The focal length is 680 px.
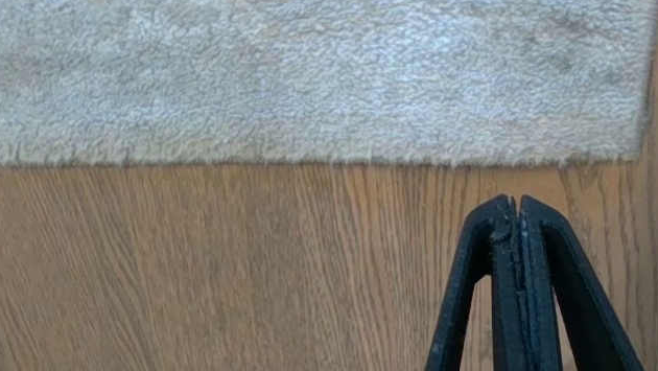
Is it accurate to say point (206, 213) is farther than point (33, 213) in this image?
No

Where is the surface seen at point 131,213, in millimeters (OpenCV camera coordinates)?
(-139, 22, 520)

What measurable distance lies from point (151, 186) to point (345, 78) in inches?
6.52

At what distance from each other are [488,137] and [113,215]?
27.9cm

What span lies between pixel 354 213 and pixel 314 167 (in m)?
0.042

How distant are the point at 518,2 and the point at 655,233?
185 millimetres

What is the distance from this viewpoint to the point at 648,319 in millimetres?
457

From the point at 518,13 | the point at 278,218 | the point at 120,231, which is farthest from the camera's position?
the point at 120,231

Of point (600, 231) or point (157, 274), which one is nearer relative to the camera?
point (600, 231)

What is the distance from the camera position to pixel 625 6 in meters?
0.385

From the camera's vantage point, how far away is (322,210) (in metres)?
0.485

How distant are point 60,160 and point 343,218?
199 mm

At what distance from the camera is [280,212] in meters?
0.493

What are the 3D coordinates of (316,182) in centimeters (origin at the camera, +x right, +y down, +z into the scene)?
(-0.6, -0.1, 47.9)

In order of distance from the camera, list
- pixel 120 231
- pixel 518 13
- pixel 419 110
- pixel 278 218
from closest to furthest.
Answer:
pixel 518 13
pixel 419 110
pixel 278 218
pixel 120 231

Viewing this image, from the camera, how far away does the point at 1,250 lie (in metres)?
0.561

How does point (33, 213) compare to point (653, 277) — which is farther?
point (33, 213)

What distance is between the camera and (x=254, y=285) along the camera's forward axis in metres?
0.517

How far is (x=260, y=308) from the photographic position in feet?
1.717

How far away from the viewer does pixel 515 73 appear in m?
0.406

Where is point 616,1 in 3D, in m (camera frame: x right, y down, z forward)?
(0.169, -0.109, 0.385)

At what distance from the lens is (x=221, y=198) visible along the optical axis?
499mm

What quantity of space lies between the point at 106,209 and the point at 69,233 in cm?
3.9
